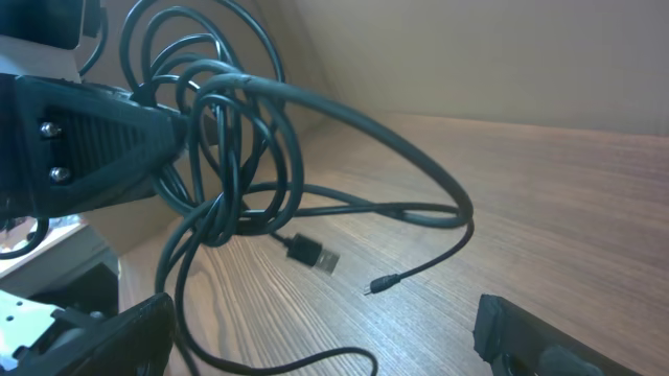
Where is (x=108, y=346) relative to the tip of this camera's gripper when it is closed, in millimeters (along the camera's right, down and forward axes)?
(-43, -4, -29)

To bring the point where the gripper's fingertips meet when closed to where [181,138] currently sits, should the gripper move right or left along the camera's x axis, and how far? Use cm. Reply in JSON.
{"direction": "left", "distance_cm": 6.7}

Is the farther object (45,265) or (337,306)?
(45,265)

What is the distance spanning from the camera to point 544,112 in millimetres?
595

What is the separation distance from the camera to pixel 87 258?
193.8 cm

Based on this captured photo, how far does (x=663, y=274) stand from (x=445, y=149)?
1.271ft

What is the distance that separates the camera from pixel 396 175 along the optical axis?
666 mm

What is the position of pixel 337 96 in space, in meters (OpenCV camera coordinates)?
(0.020, -0.298, 1.114)

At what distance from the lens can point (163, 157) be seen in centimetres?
15.3

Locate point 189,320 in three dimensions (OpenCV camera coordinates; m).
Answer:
(-0.238, 0.225, 0.569)

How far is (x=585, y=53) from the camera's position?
0.493m

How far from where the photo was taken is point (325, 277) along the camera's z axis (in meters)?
0.518

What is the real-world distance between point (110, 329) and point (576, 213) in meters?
0.503

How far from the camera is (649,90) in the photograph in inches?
18.12

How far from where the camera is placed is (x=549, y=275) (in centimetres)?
37.5

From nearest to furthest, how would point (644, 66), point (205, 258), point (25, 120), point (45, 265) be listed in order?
point (25, 120) → point (644, 66) → point (205, 258) → point (45, 265)

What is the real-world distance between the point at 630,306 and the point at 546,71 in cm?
38.9

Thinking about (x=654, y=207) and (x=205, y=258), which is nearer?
(x=654, y=207)

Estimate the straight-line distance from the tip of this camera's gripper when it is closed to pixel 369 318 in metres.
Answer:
0.360

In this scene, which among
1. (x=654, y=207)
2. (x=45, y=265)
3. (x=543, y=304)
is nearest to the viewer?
(x=543, y=304)

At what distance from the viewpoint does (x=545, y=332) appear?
69 mm

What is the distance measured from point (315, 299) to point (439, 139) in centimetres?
42.6

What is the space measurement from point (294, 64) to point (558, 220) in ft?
2.723

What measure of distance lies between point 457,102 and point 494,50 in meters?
0.152

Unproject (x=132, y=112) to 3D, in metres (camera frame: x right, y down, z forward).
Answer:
(-0.088, -0.033, 0.149)

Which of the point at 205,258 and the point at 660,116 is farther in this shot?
the point at 205,258

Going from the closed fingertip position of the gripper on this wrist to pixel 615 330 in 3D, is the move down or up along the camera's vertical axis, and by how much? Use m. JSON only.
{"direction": "down", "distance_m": 0.097}
